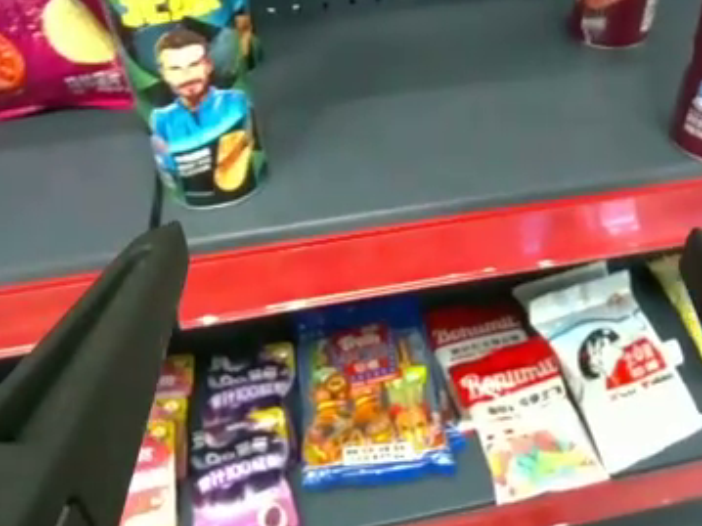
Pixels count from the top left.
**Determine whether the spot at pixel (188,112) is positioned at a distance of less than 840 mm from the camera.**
yep

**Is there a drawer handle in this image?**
nope

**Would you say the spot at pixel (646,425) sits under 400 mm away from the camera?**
nope

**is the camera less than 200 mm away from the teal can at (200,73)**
nope

